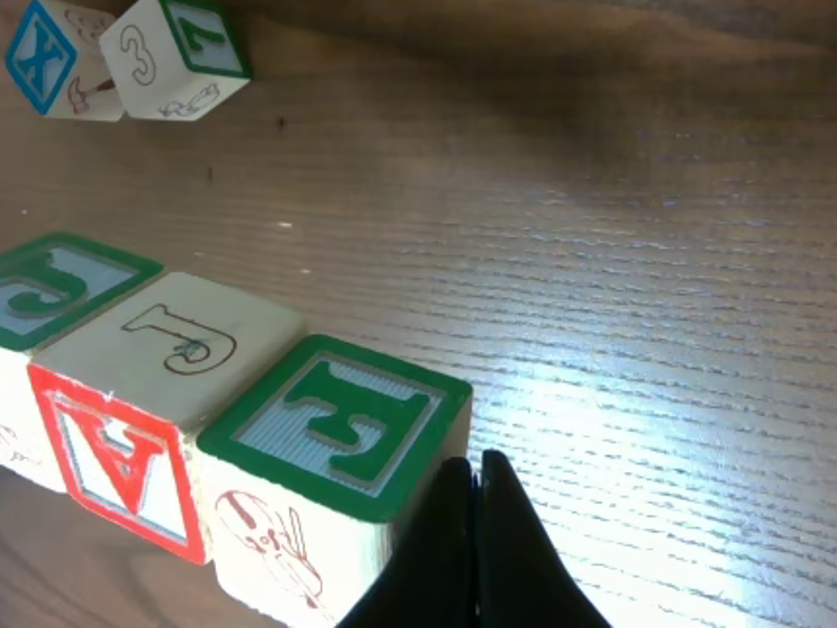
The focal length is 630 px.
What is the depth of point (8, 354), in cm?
9.1
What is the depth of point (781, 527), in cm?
17.0
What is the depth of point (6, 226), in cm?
28.5
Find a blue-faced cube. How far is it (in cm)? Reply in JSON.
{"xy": [55, 57], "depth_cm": 21.2}
